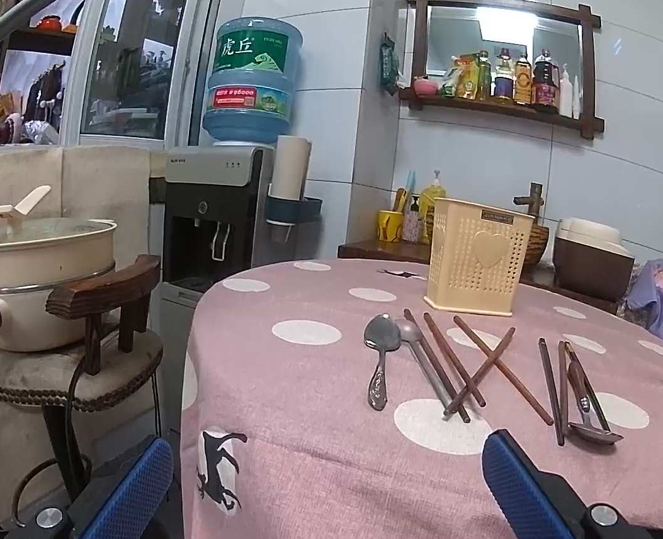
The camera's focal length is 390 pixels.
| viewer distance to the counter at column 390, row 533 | 15.5 centimetres |
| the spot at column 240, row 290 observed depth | 51.2 centimetres |
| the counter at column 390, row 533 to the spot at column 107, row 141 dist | 111.3 centimetres |
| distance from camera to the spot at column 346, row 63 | 106.9 centimetres |
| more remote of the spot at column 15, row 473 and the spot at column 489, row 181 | The spot at column 489, row 181 |
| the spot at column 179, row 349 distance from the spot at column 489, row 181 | 120.7 centimetres |
